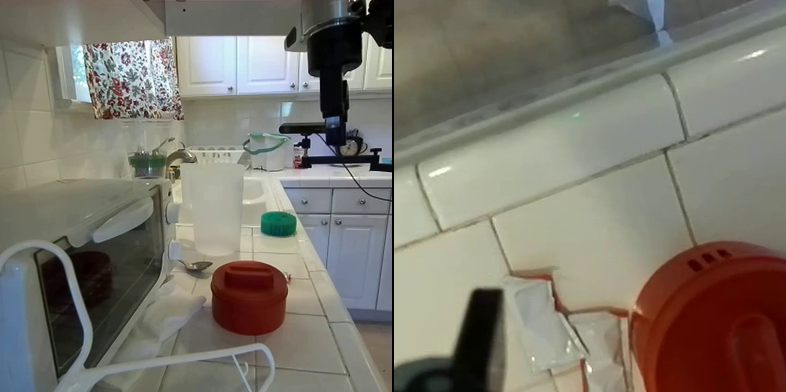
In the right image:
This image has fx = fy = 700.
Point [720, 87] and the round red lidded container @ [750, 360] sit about 6.2 inches from each other.
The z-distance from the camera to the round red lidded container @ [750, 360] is 14.8 inches.
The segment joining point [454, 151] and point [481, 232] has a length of 2.0 inches.
